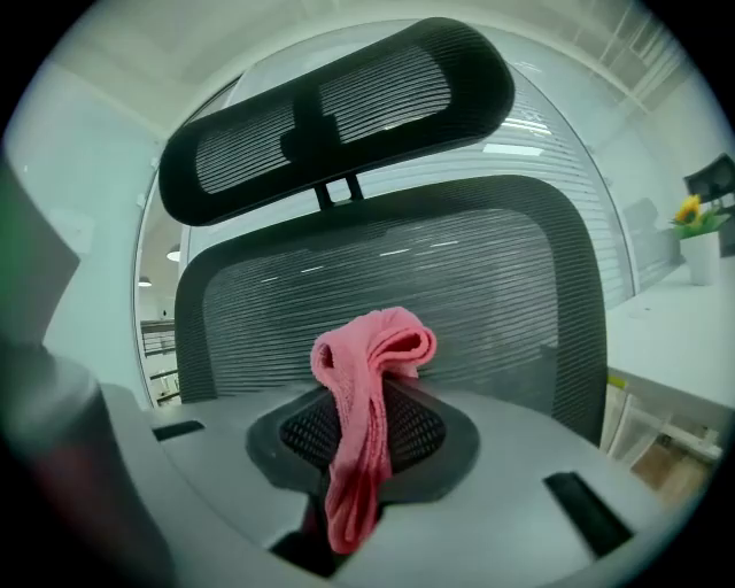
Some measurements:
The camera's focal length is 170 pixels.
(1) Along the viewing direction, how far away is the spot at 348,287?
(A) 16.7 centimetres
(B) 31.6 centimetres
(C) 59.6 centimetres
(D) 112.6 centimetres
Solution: A
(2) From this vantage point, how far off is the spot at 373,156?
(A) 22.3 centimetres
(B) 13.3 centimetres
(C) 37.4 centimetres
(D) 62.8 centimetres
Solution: B
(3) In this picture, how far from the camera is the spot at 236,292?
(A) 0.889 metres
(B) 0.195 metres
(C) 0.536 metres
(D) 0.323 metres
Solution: B
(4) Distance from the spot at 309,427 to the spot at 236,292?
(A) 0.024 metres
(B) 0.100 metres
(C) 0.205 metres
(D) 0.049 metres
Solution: C
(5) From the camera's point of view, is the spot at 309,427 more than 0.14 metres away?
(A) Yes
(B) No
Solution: B
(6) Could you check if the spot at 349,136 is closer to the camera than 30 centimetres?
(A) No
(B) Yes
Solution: B
